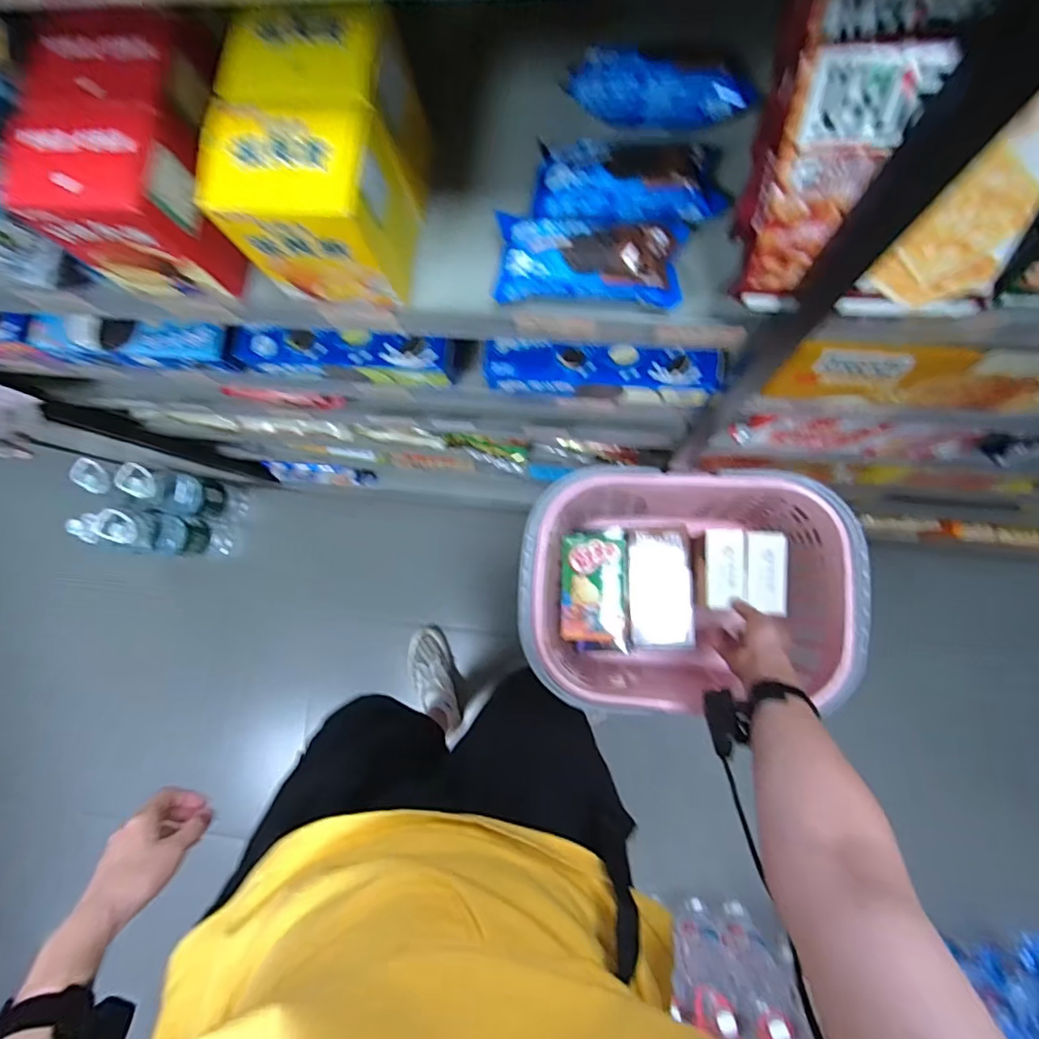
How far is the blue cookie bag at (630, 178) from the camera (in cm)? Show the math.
Endpoints: (534, 189), (729, 195)
Actual span ≈ 12.8 cm
Span in pixels = √((729 - 534)² + (195 - 189)²) = 195 px
Focal length ≈ 550 px
Distance from the camera = focal length × actual span / span in pixels = 550 × 12.8 / 195 = 36.1 cm
